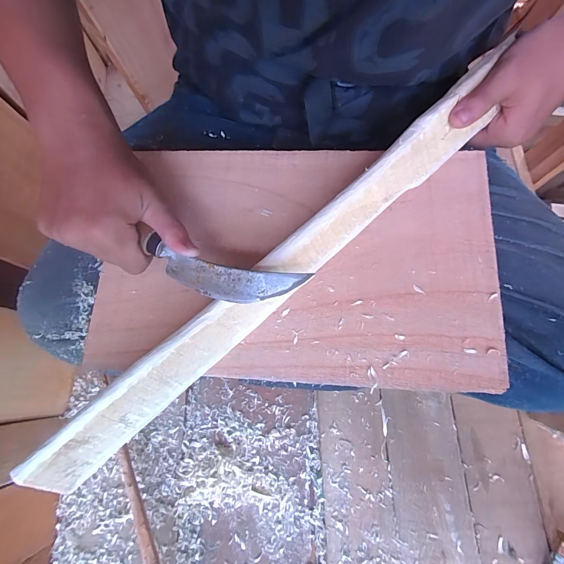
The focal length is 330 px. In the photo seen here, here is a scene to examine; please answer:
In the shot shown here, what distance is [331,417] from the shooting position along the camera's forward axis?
0.436 meters

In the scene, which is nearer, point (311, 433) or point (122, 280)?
point (122, 280)

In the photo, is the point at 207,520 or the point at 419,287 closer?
the point at 419,287

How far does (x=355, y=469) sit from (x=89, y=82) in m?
0.489

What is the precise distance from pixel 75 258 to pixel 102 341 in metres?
0.094

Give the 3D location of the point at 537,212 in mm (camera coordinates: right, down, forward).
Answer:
(233, -63, 298)

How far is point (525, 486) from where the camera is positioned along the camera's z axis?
410mm

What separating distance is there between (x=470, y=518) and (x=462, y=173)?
40.8 cm

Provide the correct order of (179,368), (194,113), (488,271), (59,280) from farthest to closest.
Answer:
(194,113), (59,280), (488,271), (179,368)

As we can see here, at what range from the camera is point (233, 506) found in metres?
0.411

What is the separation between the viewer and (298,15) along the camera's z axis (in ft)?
0.730

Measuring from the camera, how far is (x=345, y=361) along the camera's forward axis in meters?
0.248

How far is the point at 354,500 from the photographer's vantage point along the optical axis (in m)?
0.409

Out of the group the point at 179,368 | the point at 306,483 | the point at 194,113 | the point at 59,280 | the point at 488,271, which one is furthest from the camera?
the point at 306,483

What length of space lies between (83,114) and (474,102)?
28.8 cm

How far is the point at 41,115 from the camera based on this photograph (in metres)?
0.234

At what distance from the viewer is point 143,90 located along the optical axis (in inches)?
21.21

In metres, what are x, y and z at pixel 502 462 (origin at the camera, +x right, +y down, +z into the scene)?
(0.283, 0.231, 0.419)

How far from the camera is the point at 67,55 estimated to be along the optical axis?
24.1cm

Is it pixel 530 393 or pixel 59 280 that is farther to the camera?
pixel 59 280

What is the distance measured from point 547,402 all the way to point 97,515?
0.504 meters

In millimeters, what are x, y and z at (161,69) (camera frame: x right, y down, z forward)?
(-207, -367, 564)

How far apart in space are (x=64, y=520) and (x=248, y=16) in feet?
1.875
